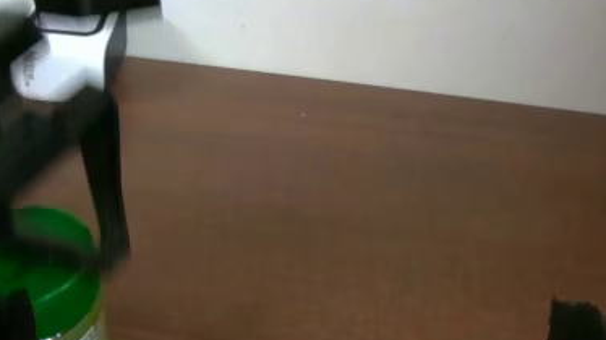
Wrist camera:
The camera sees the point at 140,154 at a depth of 447 mm.
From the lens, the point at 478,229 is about 417 mm away.
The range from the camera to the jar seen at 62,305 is 204 mm.
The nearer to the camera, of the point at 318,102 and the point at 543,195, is the point at 543,195.
